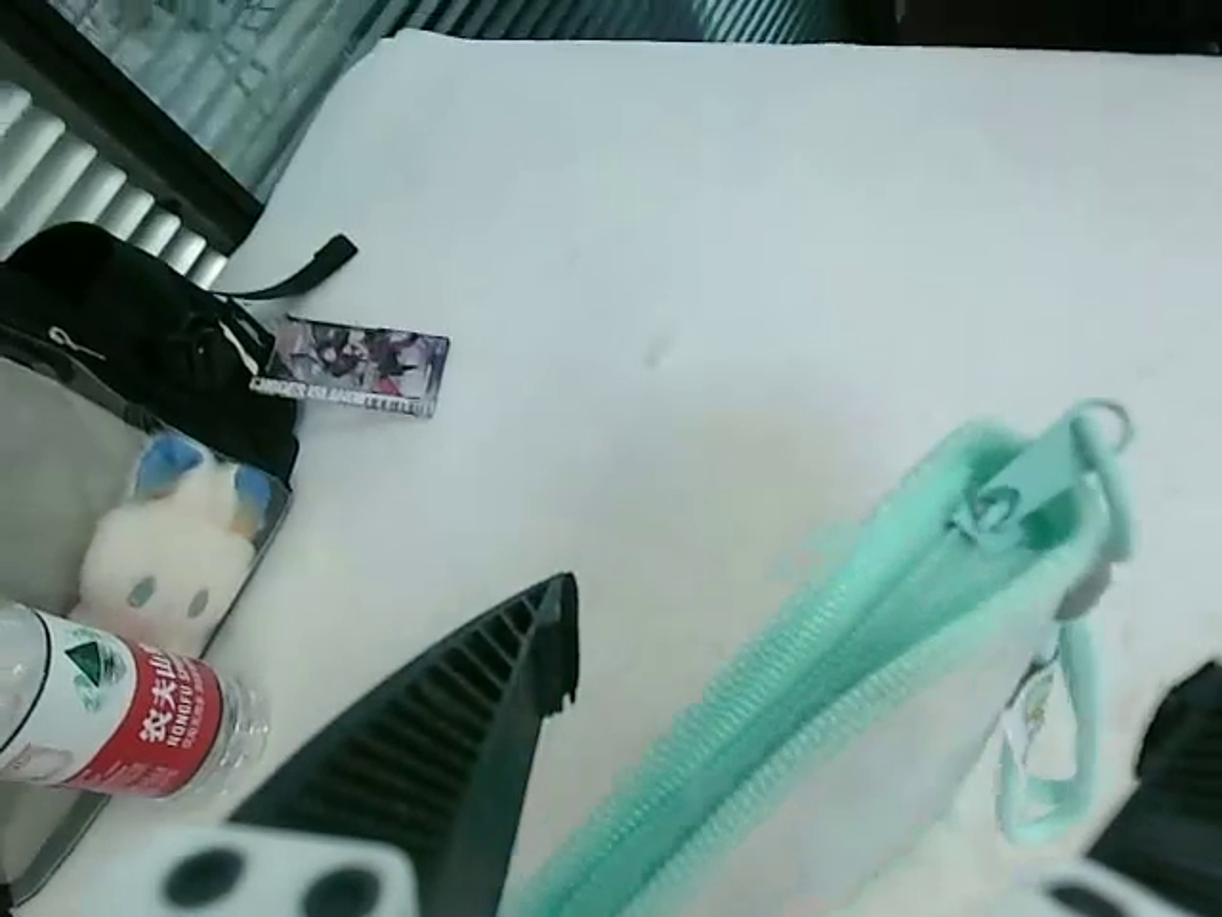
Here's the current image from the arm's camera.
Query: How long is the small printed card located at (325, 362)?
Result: The overall length of the small printed card located at (325, 362) works out to 9 centimetres.
